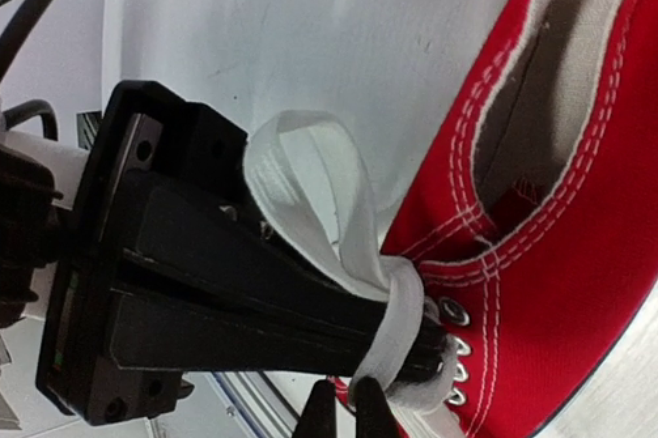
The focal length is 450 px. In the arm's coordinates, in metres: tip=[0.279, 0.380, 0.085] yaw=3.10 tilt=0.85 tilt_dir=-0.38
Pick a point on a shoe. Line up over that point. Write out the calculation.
Shoe: pixel (594, 123)
Going straight down, the gripper lands at: (528, 273)
Gap right in the image: about 0.032 m
Gap up in the image: about 0.061 m
Image right, in the arm's axes = (cos(yaw), sin(yaw)) = (cos(3.10), sin(3.10)) = (-0.999, 0.042)
Image up, in the arm's axes = (-sin(yaw), cos(yaw)) = (-0.042, -0.999)
Move = gap right * image right + gap up * image up = 0.032 * (-0.999, 0.042) + 0.061 * (-0.042, -0.999) = (-0.035, -0.060) m
Goal = tip + move = (0.279, 0.380) + (-0.035, -0.060) = (0.244, 0.320) m
Distance to move = sqrt((-0.035)^2 + (-0.060)^2) = 0.069 m
Lined up before the move (within 0.02 m)? 0.069 >= 0.02, so no
